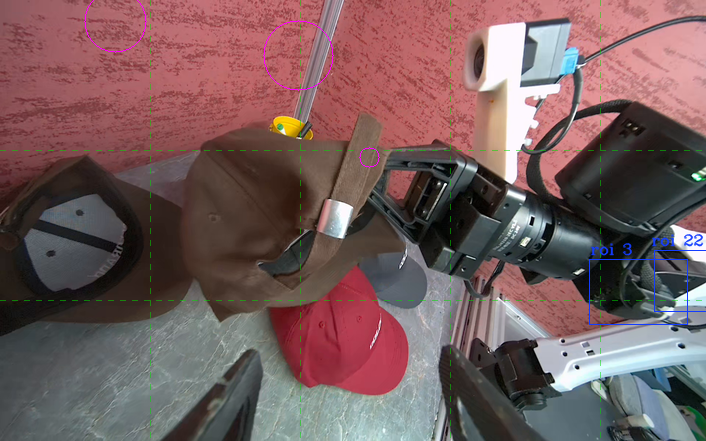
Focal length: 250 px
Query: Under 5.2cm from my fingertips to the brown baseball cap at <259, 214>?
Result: No.
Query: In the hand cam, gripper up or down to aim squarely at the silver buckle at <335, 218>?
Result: Up.
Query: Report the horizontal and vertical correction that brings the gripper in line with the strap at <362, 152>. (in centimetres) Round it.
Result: Right by 1cm, up by 5cm.
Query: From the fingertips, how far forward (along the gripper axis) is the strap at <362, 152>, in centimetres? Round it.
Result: 9cm.
